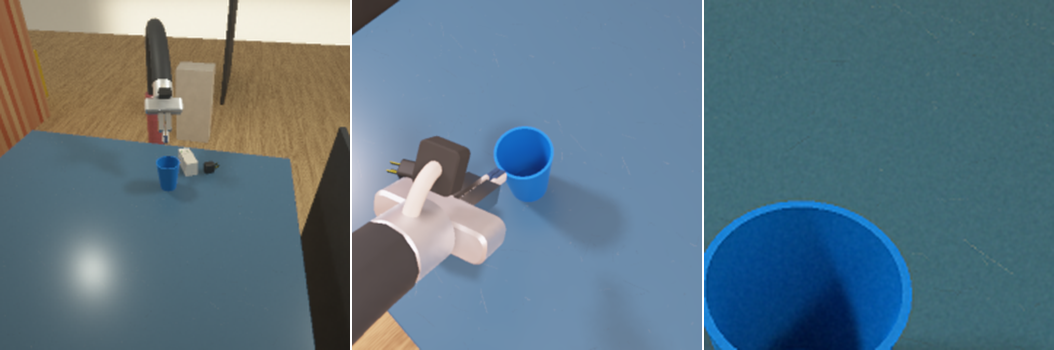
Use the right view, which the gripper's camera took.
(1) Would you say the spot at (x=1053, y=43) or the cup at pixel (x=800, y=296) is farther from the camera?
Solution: The farther one is the spot at (x=1053, y=43).
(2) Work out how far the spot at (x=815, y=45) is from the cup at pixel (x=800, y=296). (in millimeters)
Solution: 258 mm
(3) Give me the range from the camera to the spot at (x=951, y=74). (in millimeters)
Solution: 438 mm.
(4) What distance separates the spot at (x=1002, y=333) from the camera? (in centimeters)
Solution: Maybe 28.8 cm.
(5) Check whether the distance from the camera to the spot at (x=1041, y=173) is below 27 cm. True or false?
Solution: False
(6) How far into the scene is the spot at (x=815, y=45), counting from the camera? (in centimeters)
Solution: About 44.6 cm.
